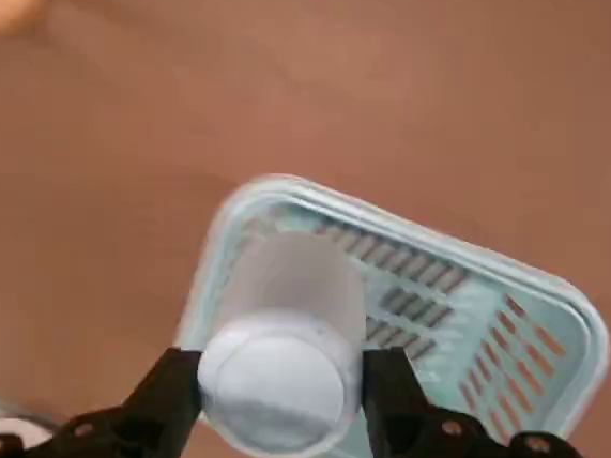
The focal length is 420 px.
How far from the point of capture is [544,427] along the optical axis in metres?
0.292

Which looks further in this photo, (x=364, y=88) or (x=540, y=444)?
(x=364, y=88)

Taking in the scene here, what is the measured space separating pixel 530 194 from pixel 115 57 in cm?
44.3

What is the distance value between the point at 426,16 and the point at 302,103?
0.460 feet

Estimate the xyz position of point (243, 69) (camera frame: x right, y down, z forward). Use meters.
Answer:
(-0.062, -0.160, 0.414)

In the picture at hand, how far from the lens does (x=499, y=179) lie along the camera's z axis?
398 mm

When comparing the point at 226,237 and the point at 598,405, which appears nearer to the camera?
the point at 226,237

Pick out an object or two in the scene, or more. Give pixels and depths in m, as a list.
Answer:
- blue ikea cup [279, 386]: 0.117 m

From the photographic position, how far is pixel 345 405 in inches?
4.61

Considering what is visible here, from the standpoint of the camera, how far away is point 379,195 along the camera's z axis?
41.8 cm

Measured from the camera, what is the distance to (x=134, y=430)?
0.099m

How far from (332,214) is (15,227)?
1.366 feet

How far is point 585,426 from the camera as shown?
1.418 feet

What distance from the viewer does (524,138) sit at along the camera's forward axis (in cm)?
38.8

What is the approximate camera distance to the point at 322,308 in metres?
0.123

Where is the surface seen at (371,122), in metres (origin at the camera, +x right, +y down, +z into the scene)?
(0.065, -0.105, 0.406)

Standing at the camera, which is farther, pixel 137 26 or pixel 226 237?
pixel 137 26

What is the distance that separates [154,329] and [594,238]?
1.570ft
